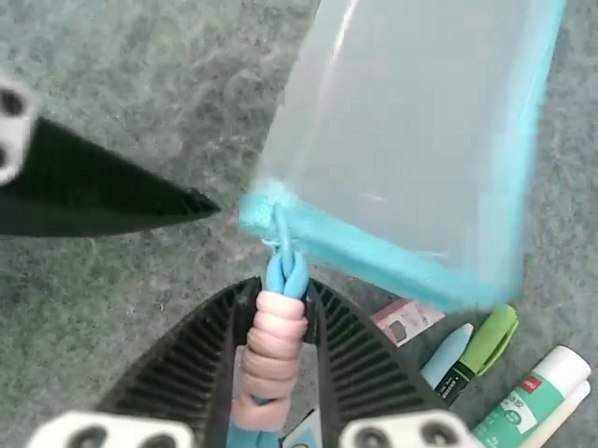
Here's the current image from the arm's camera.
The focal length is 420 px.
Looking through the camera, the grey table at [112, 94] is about 8.3 in away.
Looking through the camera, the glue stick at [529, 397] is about 8.6 in away.
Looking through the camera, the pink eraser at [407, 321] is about 8.4 in away.
